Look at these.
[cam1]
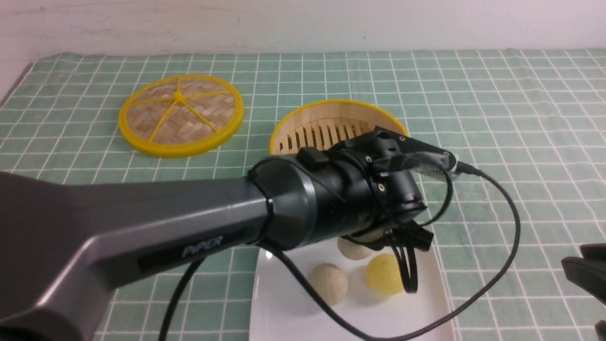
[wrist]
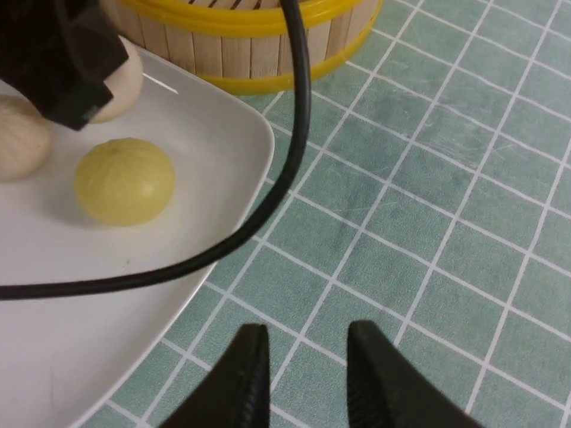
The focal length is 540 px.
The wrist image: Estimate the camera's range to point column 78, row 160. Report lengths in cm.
33.0cm
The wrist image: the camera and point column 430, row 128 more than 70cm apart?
no
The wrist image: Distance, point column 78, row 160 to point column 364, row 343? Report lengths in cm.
27.8cm
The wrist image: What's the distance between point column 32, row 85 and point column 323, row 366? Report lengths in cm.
19.2cm
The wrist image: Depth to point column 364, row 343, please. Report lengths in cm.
9.8cm
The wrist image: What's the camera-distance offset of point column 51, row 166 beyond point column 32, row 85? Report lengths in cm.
11.1cm
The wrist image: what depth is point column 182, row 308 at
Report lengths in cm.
28.5cm
